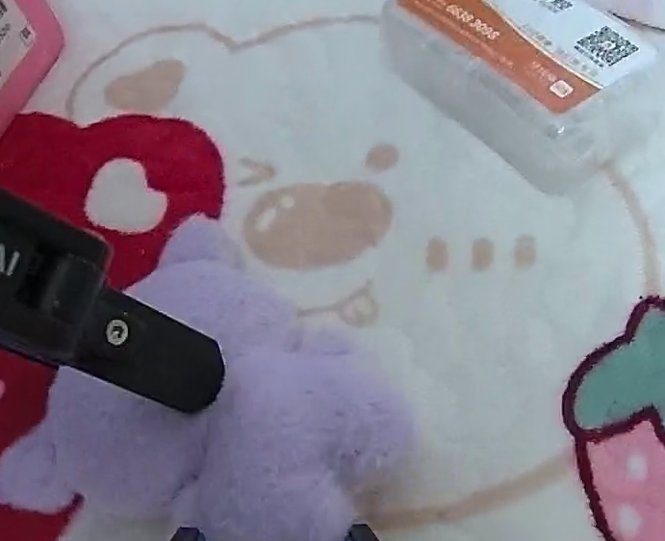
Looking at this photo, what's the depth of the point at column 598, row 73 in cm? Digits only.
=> 17.6
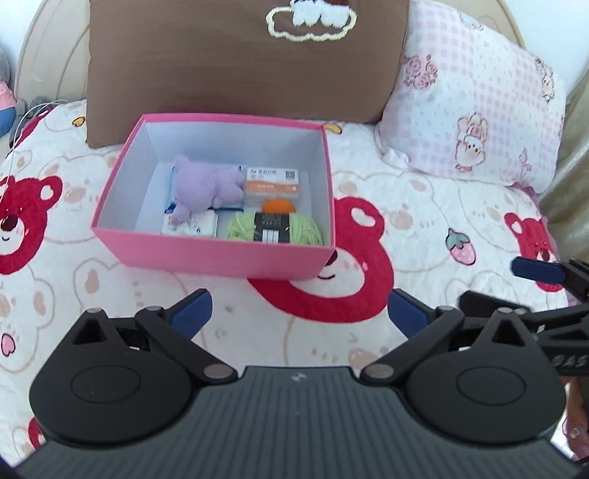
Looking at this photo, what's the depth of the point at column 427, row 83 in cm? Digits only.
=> 40.7
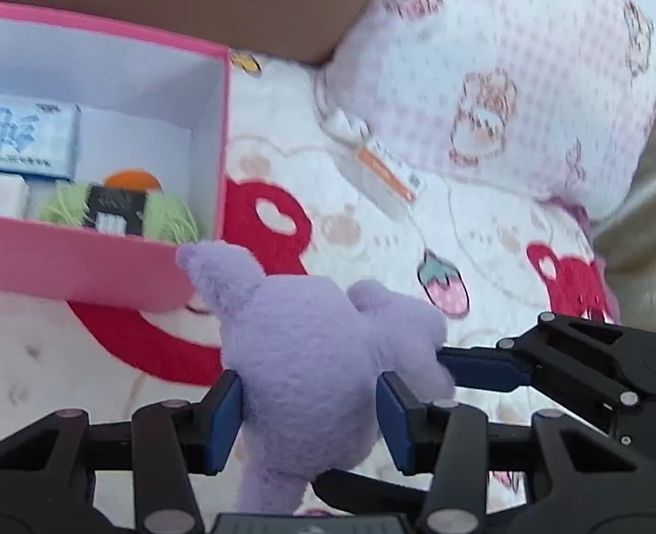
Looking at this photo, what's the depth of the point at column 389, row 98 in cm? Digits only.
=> 48.0
